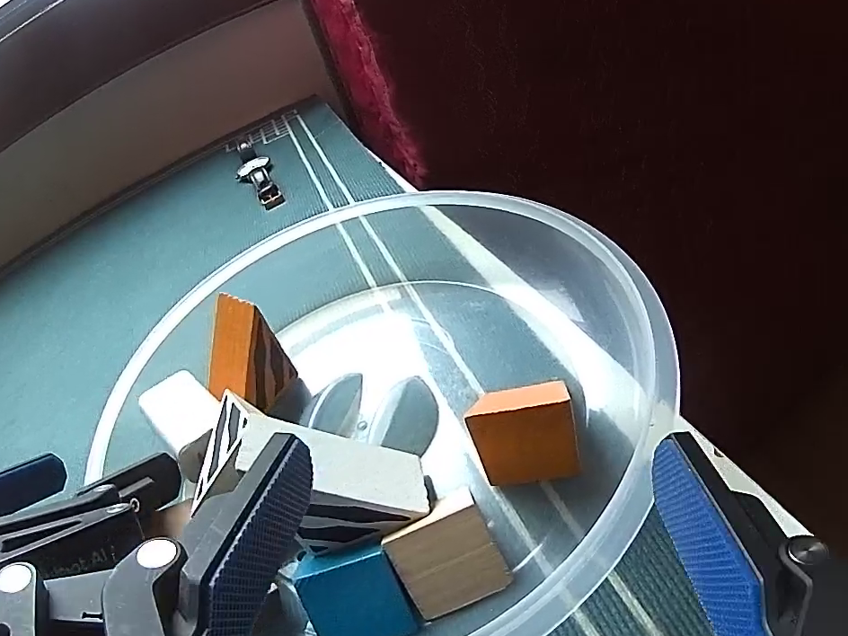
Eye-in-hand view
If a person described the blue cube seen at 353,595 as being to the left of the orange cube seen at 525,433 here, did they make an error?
no

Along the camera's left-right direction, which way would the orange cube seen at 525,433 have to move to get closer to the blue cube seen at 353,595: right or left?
left

